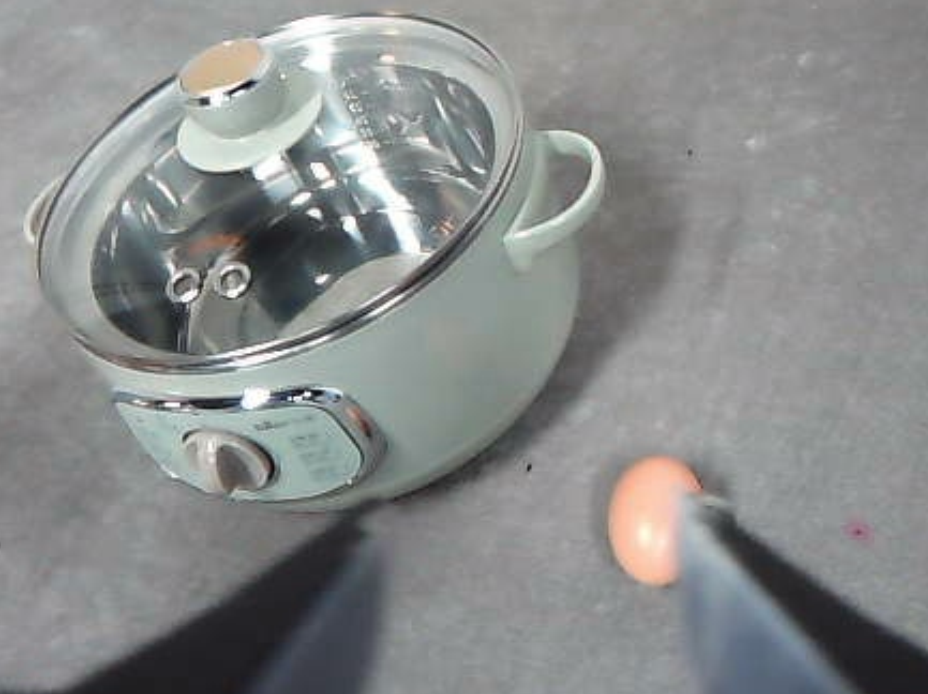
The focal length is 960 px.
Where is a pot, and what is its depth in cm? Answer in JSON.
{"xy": [401, 388], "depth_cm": 41.2}
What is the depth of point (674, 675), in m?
0.401
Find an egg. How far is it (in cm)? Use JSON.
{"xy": [644, 521], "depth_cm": 40.9}
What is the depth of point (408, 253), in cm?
55.4
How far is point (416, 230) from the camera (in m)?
0.549
